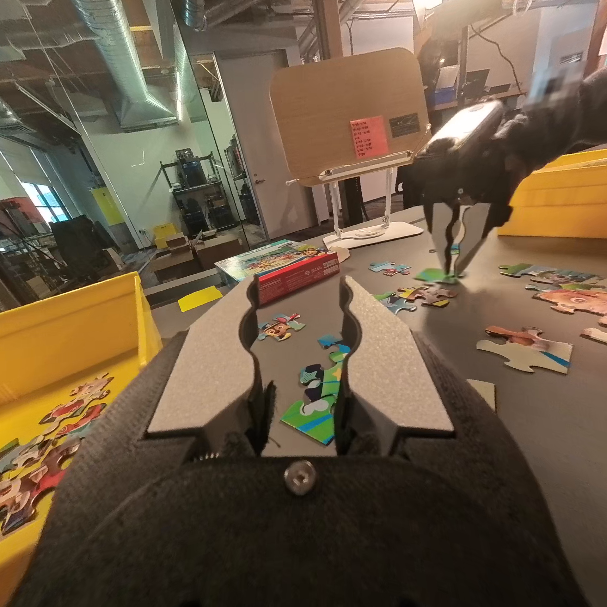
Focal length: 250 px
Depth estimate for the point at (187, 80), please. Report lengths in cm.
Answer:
That's 382.4 cm.
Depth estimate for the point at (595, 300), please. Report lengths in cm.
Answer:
That's 25.9 cm.
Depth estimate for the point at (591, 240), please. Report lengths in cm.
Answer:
That's 37.7 cm.
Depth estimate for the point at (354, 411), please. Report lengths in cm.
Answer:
That's 7.2 cm.
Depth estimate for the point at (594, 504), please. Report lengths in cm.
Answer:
That's 12.7 cm.
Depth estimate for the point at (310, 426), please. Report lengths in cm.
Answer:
That's 19.8 cm.
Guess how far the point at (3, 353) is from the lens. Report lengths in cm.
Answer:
29.5 cm.
